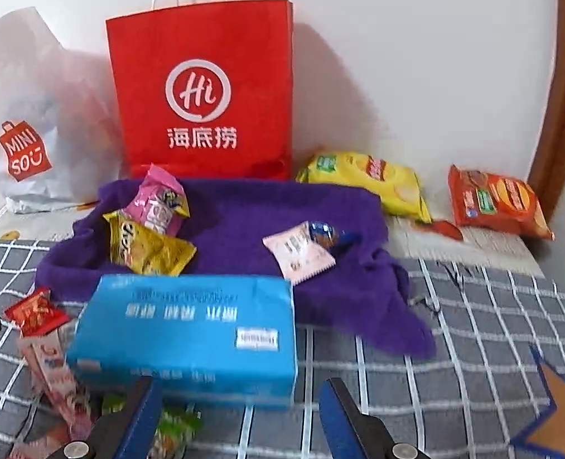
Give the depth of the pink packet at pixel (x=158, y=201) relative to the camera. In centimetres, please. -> 34.9 cm
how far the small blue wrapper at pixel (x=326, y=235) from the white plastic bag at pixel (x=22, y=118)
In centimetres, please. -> 43.0 cm
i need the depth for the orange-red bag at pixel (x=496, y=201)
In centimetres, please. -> 46.9 cm
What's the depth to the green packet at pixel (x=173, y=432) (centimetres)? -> 18.2 cm
